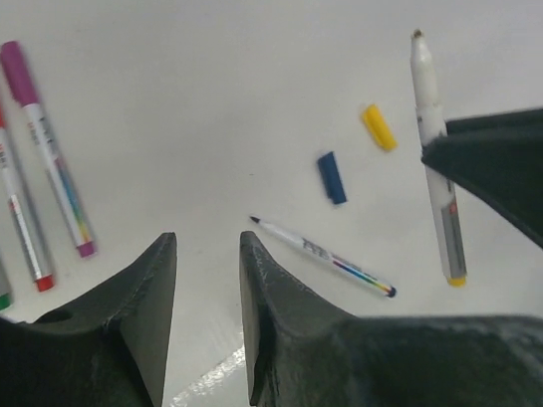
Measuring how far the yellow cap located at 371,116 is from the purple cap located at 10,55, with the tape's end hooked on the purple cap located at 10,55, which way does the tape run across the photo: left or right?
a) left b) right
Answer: b)
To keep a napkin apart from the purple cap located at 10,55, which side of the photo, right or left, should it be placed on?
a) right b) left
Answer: a)
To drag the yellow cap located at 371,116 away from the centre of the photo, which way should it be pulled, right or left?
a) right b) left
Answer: a)
